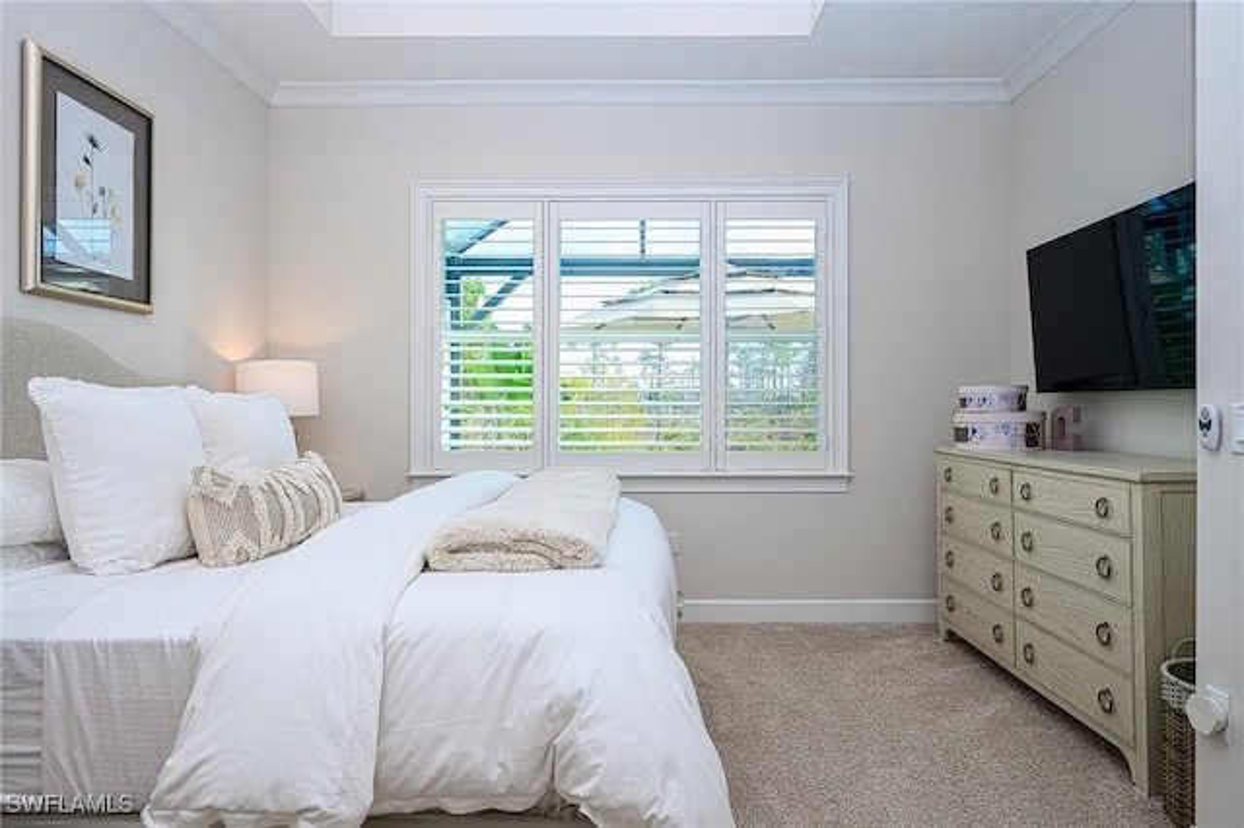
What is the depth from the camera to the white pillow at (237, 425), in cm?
241.6
